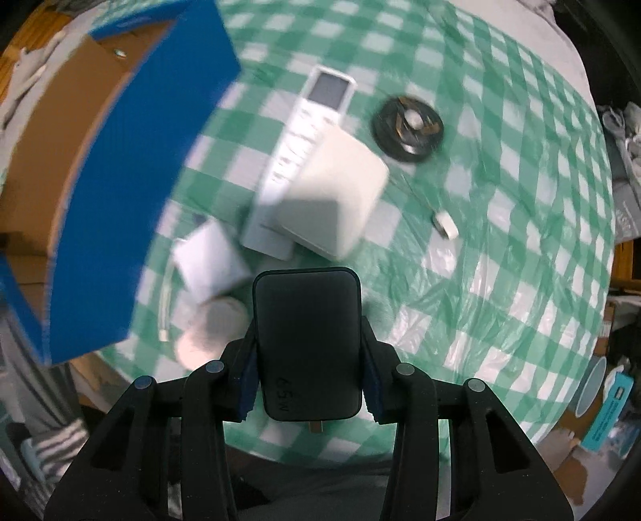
**How far is the surface at 301,391 away from the surface at 212,281? In mm, please. Digits only.**
125

**Where along the depth axis is the surface at 304,61, counting from the camera? In mm, please. Digits only.**
203

**Which has the larger distance to the camera, the surface at 492,361 or the surface at 301,391?**
surface at 492,361

